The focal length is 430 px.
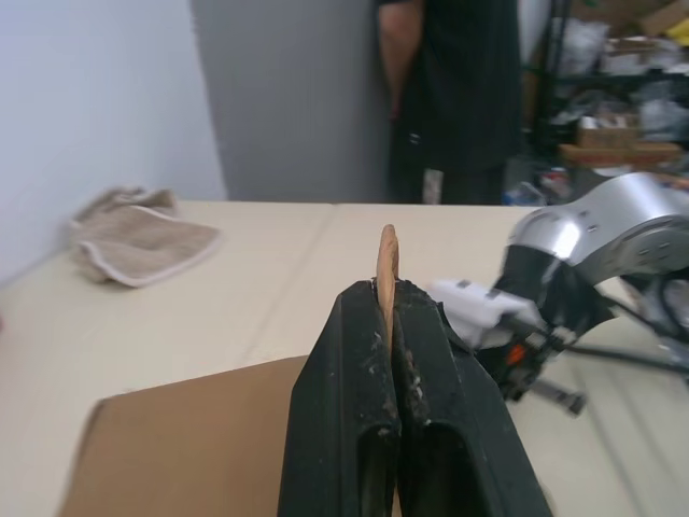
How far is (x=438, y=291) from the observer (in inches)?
10.01

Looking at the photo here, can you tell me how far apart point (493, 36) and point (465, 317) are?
811mm

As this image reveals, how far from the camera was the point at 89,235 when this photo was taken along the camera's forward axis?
568mm

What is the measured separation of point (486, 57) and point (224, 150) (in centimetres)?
60.3

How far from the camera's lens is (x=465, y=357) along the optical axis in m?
0.069

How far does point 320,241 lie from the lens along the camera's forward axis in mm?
608

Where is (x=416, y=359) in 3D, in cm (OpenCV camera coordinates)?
(1.1, 1.5, 6.4)

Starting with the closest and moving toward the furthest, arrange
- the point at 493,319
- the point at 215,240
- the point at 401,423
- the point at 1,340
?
the point at 401,423 < the point at 493,319 < the point at 1,340 < the point at 215,240

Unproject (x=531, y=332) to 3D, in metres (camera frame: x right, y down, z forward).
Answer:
(0.108, 0.042, 0.246)

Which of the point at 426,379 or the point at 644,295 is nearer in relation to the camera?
the point at 426,379

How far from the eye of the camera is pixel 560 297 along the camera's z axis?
0.864 ft

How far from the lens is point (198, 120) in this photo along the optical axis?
911mm

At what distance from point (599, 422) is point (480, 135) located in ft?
2.362

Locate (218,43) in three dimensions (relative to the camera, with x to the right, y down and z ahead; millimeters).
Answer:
(-268, -457, 887)

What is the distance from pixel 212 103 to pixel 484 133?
1.970 ft

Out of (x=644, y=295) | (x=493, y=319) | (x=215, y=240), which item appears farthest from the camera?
(x=215, y=240)

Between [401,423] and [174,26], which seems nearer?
[401,423]

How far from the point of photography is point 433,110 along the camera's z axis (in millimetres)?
892

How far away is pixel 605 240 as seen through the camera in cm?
26.5

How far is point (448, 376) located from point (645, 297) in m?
0.321

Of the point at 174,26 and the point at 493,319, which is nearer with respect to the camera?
the point at 493,319

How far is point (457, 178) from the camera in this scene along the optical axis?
94.3 centimetres

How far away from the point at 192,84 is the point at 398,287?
0.939 metres
